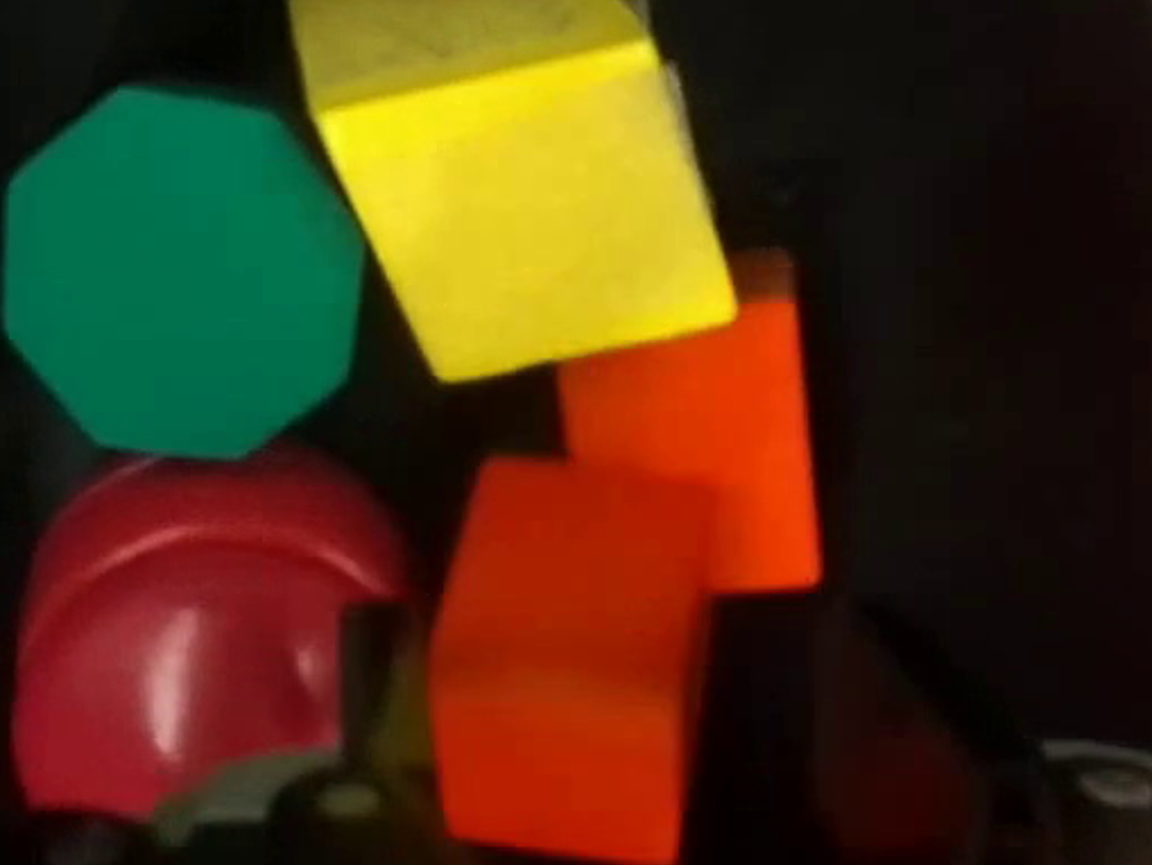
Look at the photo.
1. For a 0.6 in opening, is the green faceted block narrow enough? (yes/no)
No.
